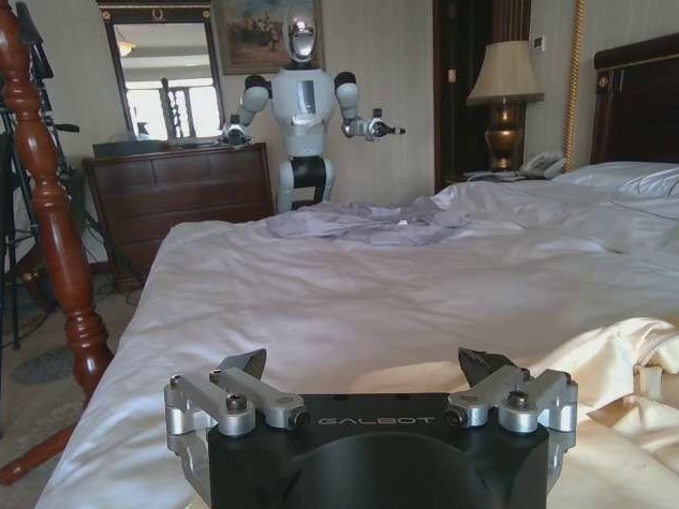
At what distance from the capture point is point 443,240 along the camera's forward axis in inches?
46.42

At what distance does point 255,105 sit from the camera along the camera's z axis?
1909mm

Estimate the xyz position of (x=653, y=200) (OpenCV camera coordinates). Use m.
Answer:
(0.823, -0.141, 1.095)

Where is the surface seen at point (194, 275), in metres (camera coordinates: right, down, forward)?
(-0.339, 0.050, 0.990)

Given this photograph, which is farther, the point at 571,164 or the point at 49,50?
the point at 49,50

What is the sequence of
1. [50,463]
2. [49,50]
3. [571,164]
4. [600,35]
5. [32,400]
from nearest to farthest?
[50,463] < [32,400] < [600,35] < [571,164] < [49,50]

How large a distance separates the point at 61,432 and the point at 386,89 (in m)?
3.308

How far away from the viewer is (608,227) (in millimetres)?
1006

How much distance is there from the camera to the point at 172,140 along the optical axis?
120.61 inches

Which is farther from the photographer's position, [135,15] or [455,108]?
[455,108]

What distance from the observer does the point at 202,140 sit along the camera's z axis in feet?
10.548

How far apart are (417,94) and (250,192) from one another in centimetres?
175.2

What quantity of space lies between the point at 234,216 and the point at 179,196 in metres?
0.395

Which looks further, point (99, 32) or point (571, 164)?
point (99, 32)

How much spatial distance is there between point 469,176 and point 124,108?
2.455 meters

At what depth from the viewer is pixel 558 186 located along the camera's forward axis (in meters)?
1.562

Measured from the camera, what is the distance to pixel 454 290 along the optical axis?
0.792 metres

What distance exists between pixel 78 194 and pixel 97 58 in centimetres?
101.0

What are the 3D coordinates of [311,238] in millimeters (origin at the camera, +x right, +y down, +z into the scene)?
(-82, -47, 1252)

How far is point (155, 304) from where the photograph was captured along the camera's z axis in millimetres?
830

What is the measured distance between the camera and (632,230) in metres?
0.956

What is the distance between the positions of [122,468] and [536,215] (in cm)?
119.5

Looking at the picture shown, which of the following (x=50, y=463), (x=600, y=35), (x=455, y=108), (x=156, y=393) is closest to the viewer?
(x=156, y=393)
